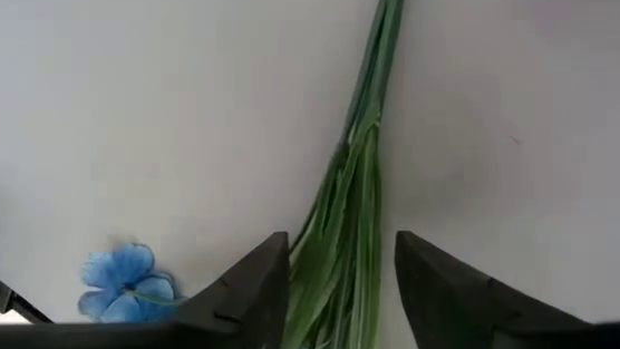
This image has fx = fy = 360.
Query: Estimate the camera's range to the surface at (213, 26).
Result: 0.108 m
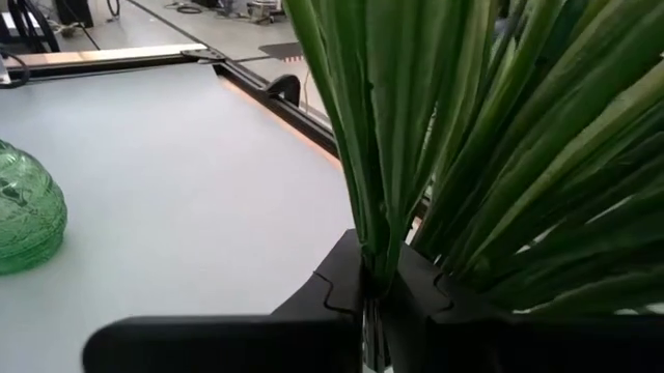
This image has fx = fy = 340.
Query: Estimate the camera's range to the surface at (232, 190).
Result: 0.356 m
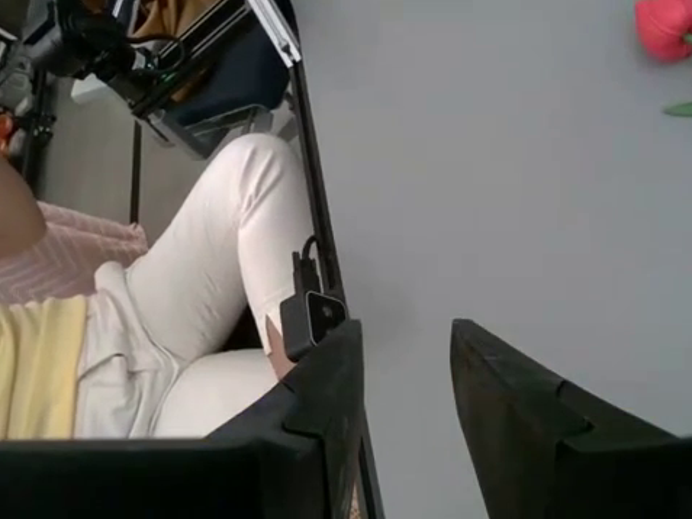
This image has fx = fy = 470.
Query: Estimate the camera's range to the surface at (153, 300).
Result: 0.657 m
